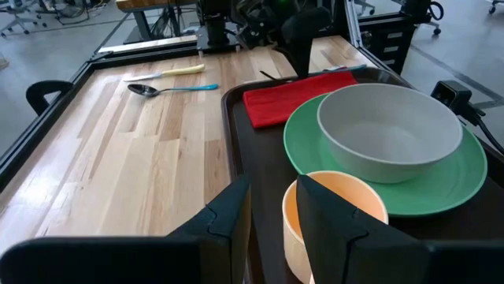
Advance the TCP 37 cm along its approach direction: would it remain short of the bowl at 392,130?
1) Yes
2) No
2
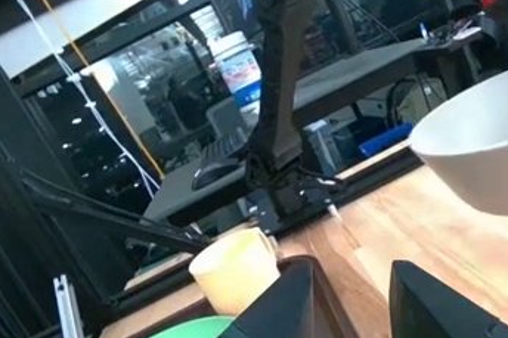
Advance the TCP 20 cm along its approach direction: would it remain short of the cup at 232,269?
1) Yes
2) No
1
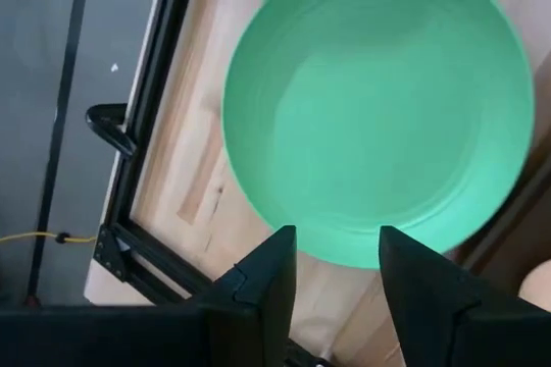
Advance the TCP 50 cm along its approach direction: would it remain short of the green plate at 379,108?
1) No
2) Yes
1
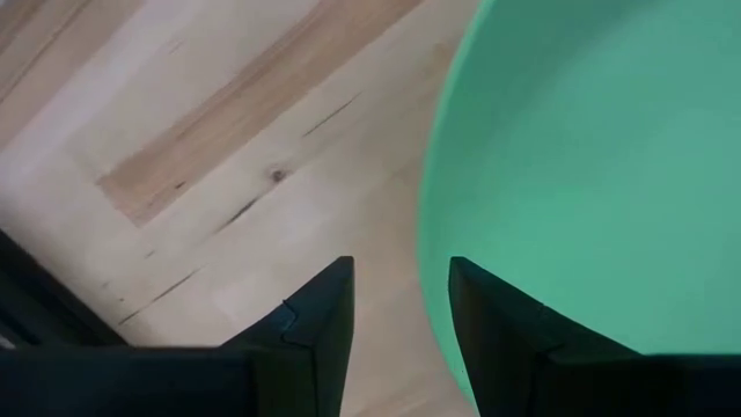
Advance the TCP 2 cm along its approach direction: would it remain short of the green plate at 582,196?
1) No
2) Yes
2
